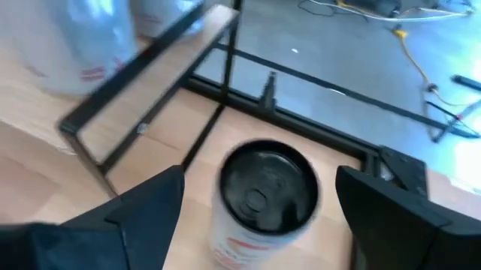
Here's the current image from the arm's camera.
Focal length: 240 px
Prompt: What distance is the white can near (267, 187) from the camera at? [inches]
Response: 4.9 inches

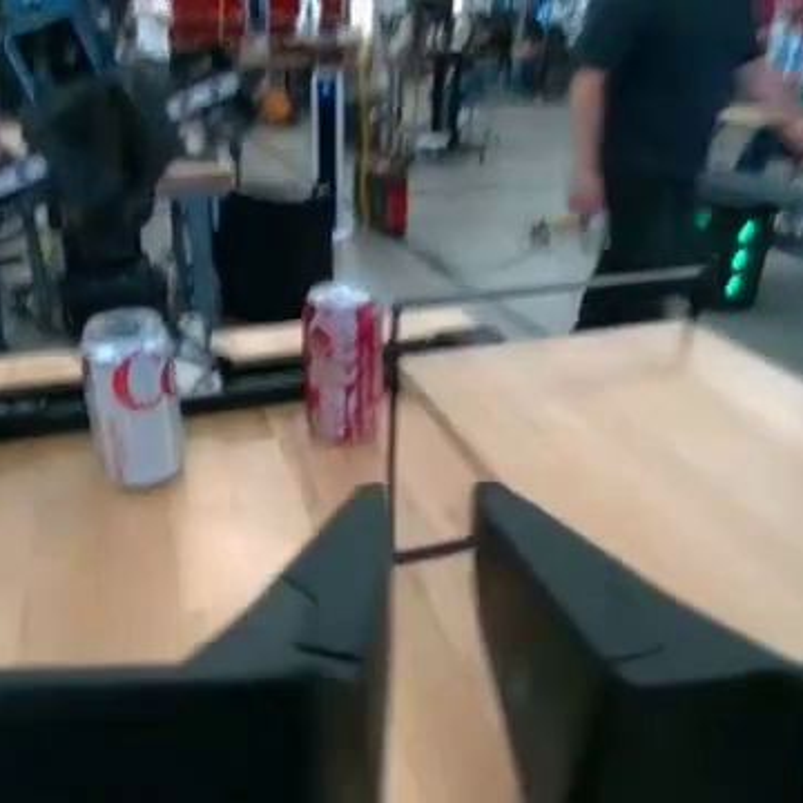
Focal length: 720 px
Prompt: What distance is the silver Diet Coke can near (128, 349) from the camera at? [inches]
Response: 19.4 inches

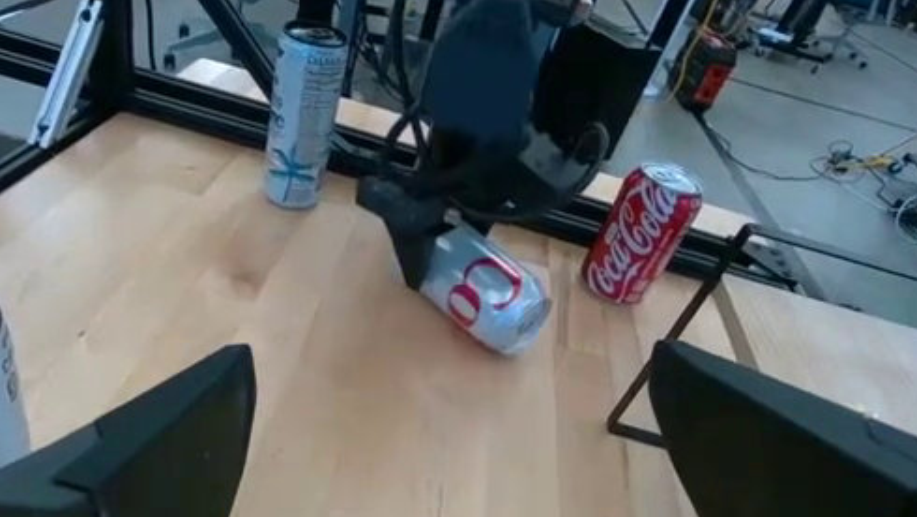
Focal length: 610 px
Prompt: What distance is the silver Diet Coke can near (487, 293) from the camera at? [inches]
Response: 17.1 inches

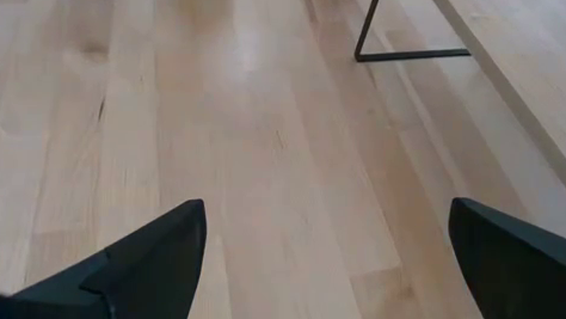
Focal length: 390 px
Prompt: What distance is the thin black leg from the camera at? [inches]
Response: 17.9 inches

